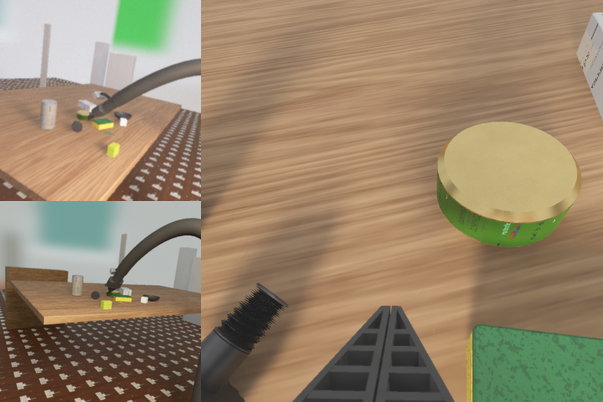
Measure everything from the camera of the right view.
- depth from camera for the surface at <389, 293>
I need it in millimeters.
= 156
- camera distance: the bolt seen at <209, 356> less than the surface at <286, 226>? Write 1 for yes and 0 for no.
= 1
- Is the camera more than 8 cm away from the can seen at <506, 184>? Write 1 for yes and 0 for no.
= 1
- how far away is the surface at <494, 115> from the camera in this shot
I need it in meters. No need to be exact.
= 0.25
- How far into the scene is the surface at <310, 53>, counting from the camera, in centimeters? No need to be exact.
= 36
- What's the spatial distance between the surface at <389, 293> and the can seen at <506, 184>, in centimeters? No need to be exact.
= 9
